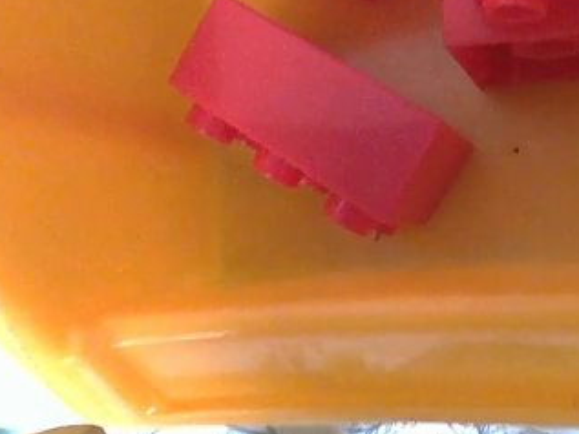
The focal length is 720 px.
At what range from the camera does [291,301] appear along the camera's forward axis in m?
0.111

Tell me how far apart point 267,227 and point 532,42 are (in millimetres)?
70

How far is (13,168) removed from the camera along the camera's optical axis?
11.2 centimetres

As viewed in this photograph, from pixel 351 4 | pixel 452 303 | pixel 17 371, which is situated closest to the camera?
pixel 452 303

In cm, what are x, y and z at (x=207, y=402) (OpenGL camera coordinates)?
(-1.4, -3.2, -12.7)

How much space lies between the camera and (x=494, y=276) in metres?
0.102

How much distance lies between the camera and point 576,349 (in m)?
0.096

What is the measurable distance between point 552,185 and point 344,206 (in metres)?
0.043

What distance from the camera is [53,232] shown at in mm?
118

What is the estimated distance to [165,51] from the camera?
0.146 meters

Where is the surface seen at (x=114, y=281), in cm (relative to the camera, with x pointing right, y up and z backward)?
(-3.0, -1.1, -12.9)

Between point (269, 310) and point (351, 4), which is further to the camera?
point (351, 4)

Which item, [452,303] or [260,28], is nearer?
[452,303]

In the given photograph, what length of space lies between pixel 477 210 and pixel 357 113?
3.7 centimetres

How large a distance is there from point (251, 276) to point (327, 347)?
48 millimetres

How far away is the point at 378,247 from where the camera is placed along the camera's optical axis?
0.478 ft

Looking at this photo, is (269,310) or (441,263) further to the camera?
(441,263)

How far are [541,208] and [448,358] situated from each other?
4.3 cm

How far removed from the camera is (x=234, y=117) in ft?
0.411

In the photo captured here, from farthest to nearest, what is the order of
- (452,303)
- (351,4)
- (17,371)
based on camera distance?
(351,4) > (17,371) > (452,303)

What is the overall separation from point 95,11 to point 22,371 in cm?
6.2

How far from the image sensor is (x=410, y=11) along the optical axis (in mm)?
145

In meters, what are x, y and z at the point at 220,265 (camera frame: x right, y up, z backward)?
(-0.015, -0.010, -0.159)
